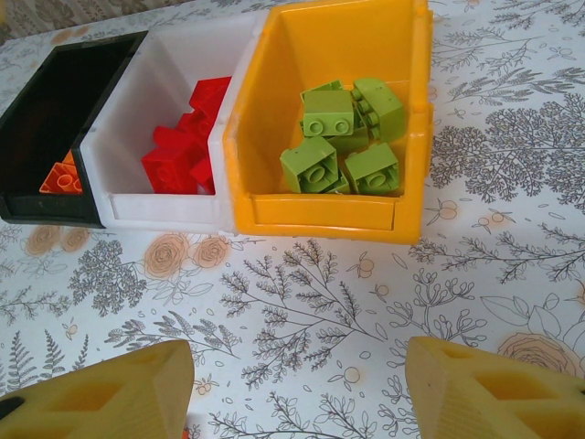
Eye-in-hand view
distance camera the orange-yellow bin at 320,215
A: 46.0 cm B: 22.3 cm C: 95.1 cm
B: 22.3 cm
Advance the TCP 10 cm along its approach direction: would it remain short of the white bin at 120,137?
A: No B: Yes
B: Yes
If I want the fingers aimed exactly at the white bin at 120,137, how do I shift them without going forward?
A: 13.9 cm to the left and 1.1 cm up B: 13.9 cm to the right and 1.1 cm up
A: 13.9 cm to the left and 1.1 cm up
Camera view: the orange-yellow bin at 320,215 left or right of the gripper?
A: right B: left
A: right
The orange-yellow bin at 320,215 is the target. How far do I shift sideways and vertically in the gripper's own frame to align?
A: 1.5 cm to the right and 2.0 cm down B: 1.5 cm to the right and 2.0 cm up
A: 1.5 cm to the right and 2.0 cm down
